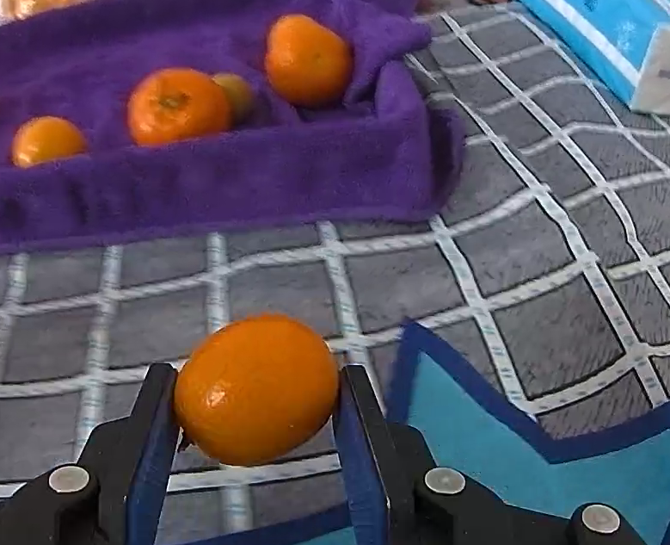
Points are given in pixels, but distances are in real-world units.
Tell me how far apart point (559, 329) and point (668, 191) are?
0.096m

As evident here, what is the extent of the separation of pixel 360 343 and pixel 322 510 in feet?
0.179

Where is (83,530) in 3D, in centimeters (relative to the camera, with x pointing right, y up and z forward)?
(-3.5, -3.8, 6.4)

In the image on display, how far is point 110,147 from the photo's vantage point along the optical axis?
0.231 meters

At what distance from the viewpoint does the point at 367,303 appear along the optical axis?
6.86 inches

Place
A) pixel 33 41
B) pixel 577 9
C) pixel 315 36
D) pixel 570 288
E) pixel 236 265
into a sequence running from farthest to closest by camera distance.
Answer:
pixel 33 41
pixel 577 9
pixel 315 36
pixel 236 265
pixel 570 288

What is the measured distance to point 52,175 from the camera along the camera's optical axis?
17.4 centimetres

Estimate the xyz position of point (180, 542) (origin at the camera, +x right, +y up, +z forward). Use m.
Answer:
(-0.037, -0.070, 0.120)

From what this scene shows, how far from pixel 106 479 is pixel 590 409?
132mm

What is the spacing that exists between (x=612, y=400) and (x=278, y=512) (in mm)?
101

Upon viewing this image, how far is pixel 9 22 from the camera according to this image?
0.965 feet

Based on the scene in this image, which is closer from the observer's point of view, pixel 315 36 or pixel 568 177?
pixel 568 177

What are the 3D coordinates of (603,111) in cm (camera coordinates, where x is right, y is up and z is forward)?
(13.7, 7.7, 23.3)

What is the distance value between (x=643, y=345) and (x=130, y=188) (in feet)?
0.596

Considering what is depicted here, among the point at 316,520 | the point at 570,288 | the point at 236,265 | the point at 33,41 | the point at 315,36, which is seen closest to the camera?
the point at 316,520

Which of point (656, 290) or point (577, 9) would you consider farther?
point (577, 9)

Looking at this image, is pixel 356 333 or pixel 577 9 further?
pixel 577 9

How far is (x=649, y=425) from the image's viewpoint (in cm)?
13.0

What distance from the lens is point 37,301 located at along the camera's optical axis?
0.178 metres

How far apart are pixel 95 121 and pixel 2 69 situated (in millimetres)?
133

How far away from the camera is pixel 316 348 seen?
0.107 metres

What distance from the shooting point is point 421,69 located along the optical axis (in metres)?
0.273

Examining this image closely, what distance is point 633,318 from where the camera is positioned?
0.157 metres
